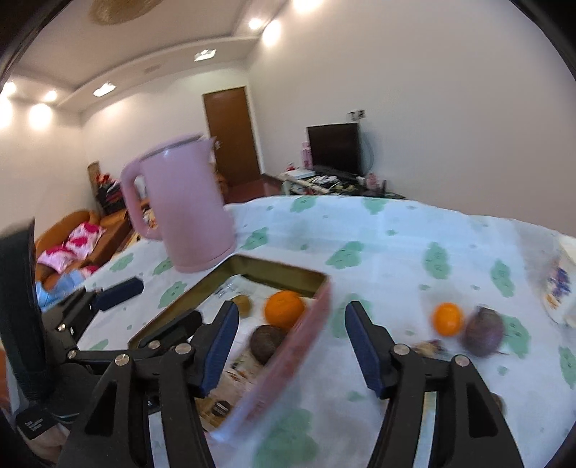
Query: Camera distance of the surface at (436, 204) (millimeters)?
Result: The distance between the lens and the surface at (436, 204) is 1185 mm.
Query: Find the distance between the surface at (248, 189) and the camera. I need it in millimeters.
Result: Measured from the camera, the surface at (248, 189) is 3775 mm away.
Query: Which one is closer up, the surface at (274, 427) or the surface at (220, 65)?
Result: Comparing how far the surface at (274, 427) and the surface at (220, 65) are from the camera, the nearer is the surface at (274, 427).
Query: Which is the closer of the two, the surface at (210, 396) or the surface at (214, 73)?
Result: In the depth comparison of the surface at (210, 396) and the surface at (214, 73), the closer one is the surface at (210, 396).
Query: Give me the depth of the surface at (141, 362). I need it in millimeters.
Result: From the lens, the surface at (141, 362) is about 64 mm away.
